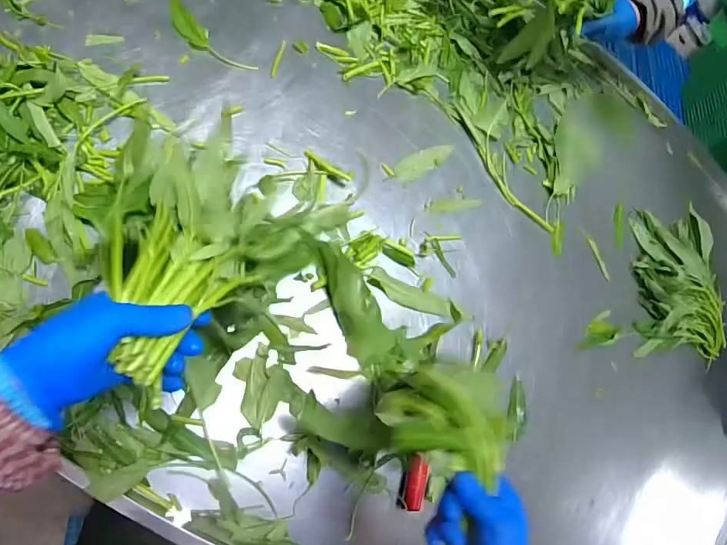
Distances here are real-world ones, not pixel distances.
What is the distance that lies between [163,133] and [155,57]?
0.146 meters

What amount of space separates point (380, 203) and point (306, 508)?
395mm

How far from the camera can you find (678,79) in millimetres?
2618

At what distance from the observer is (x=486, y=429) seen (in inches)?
14.01

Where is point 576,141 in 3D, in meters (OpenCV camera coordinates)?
(0.411, -0.224, 0.802)

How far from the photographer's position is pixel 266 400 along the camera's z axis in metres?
0.509

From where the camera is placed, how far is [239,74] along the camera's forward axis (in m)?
0.608

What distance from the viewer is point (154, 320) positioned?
10.95 inches

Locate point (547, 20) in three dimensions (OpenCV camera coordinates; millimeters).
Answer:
(301, -356, 606)

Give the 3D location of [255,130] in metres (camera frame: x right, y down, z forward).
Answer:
(-0.138, -0.187, 0.592)

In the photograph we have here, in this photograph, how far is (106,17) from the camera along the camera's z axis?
570mm

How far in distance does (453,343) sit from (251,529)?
338 mm

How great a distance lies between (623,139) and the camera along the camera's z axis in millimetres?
879

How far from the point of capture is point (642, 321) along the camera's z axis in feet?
2.584

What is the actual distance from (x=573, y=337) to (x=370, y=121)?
463mm

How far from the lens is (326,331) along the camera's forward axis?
559mm

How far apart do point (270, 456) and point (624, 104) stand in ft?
3.256

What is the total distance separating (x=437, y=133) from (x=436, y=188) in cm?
9.5
